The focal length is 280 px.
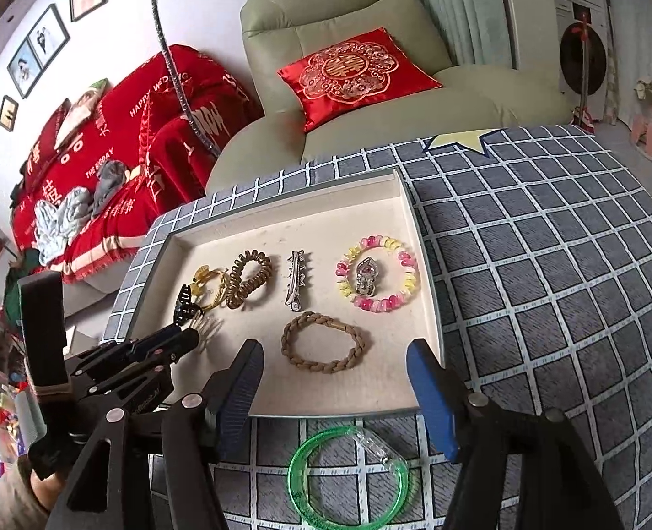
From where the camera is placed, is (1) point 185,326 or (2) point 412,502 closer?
(2) point 412,502

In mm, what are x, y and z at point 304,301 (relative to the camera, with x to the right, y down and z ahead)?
(-18, 30, 228)

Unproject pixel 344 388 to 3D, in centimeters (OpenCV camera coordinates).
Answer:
(1.2, 8.2, 17.5)

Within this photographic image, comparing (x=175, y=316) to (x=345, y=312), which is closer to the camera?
(x=345, y=312)

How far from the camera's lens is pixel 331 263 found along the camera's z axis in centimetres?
24.4

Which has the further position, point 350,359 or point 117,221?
point 117,221

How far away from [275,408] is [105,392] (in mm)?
121

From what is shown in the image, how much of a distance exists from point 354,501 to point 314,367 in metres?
0.097

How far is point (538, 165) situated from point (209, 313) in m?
0.393

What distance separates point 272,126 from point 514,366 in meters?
0.799

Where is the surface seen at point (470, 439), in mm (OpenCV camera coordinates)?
(40, 48, 59)

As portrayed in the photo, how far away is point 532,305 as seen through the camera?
0.534 feet

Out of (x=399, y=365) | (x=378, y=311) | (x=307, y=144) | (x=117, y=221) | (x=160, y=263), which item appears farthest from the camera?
(x=117, y=221)

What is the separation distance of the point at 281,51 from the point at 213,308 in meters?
1.035

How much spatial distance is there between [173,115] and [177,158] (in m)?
0.274

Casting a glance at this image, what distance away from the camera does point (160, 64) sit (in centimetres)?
96.7

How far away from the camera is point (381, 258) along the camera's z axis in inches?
9.02

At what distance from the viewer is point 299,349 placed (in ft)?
0.665

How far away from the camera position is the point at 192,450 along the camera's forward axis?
54 mm

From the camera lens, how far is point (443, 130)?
1.653ft

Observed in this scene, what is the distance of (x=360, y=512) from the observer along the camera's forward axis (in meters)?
0.120

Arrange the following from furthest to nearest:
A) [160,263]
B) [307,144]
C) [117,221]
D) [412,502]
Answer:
[117,221], [307,144], [160,263], [412,502]

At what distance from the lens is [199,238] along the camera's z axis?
330 millimetres
